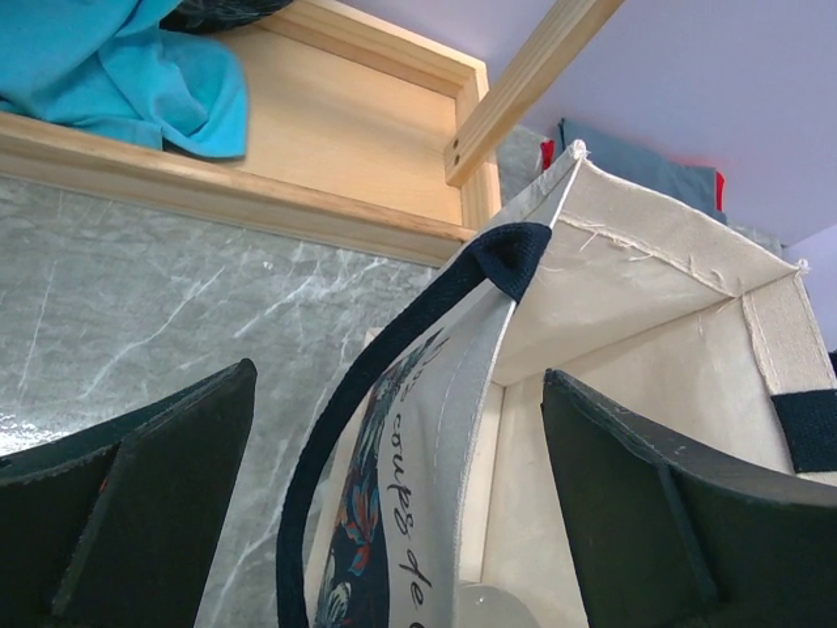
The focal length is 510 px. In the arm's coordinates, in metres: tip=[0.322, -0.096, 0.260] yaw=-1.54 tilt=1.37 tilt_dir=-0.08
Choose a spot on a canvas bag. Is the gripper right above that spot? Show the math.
Canvas bag: at (649, 301)
Going straight down, the gripper lands at: (244, 485)
Offset right in the image ≈ 0.169 m
Offset up in the image ≈ 0.086 m
Image right, in the arm's axes = (cos(yaw), sin(yaw)) = (cos(-1.54), sin(-1.54)) = (0.031, -1.000)
Image up, in the arm's axes = (-sin(yaw), cos(yaw)) = (1.000, 0.031)
Move = offset right × image right + offset up × image up = 0.169 × (0.031, -1.000) + 0.086 × (1.000, 0.031) = (0.091, -0.166) m
Goal = tip + move = (0.322, -0.096) + (0.091, -0.166) = (0.413, -0.262) m
Length of the move = √(0.091² + (-0.166)²) = 0.189 m
Lined up (within 0.02 m)? 0.189 ≥ 0.02, so no
